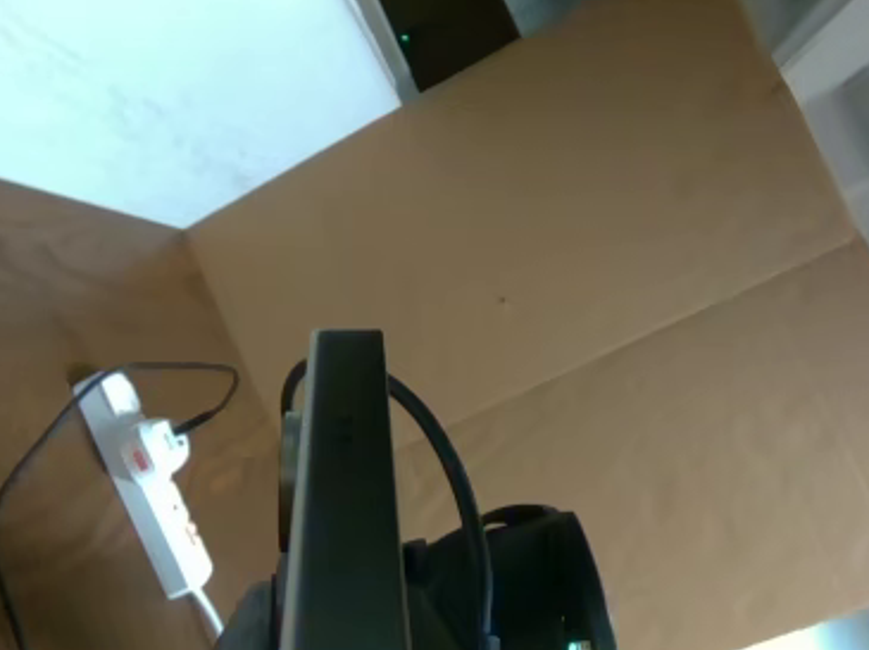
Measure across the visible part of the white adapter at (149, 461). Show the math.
Physical size ≈ 20.4 cm
Edge pixels: (109, 375), (206, 582)
Apparent size = √((206 − 109)² + (582 − 375)²) = 229 px
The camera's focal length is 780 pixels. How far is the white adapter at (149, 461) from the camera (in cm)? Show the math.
Distance = focal length × physical size / apparent size = 780 × 20.4 / 229 = 69.5 cm
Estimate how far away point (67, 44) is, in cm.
56.7
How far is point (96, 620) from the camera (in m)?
0.566
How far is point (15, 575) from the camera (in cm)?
51.2
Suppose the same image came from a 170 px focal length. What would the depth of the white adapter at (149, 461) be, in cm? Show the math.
Distance = focal length × physical size / apparent size = 170 × 20.4 / 229 = 15.1 cm
